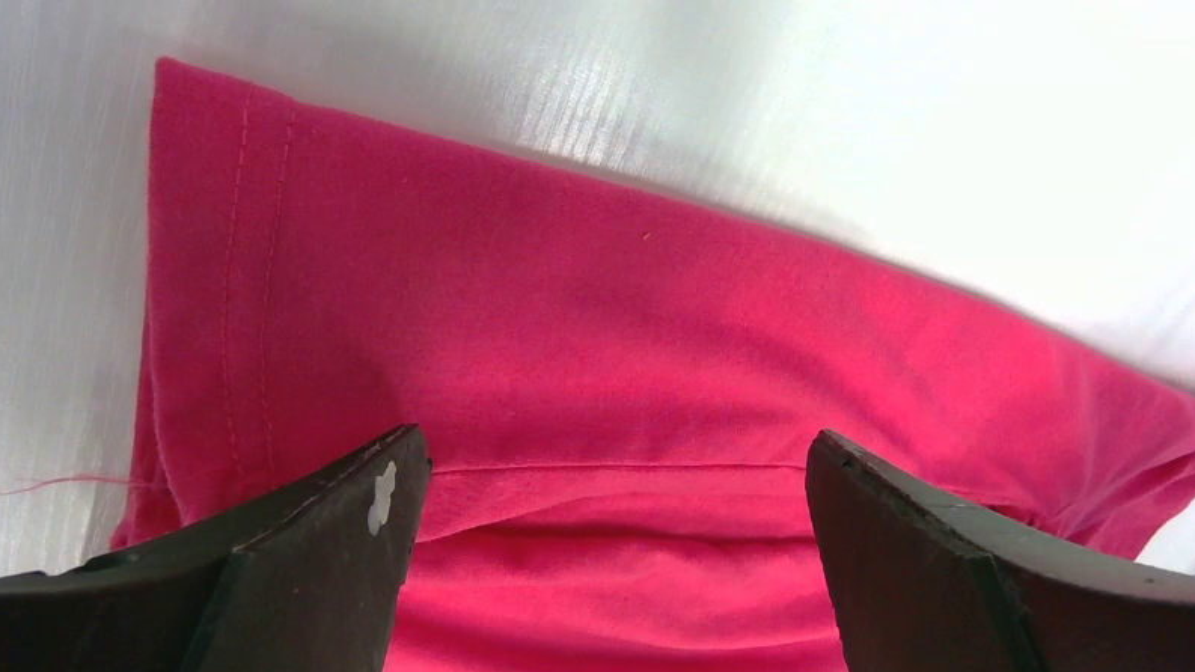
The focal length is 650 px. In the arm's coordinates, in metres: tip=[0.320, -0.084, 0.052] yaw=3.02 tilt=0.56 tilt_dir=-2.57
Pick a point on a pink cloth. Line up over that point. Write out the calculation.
Pink cloth: at (620, 339)
Going straight down, the gripper lands at: (558, 379)
Error right in the image ≈ 0.018 m
Error up in the image ≈ 0.008 m
Image right, in the arm's axes = (cos(yaw), sin(yaw)) = (cos(3.02), sin(3.02)) = (-0.993, 0.121)
Image up, in the arm's axes = (-sin(yaw), cos(yaw)) = (-0.121, -0.993)
Move = error right * image right + error up * image up = 0.018 * (-0.993, 0.121) + 0.008 * (-0.121, -0.993) = (-0.019, -0.006) m
Goal = tip + move = (0.320, -0.084) + (-0.019, -0.006) = (0.301, -0.090) m
Length of the move = sqrt((-0.019)^2 + (-0.006)^2) = 0.01992 m
Lined up to begin with (within 0.02 m)? 0.01992 < 0.02, so yes
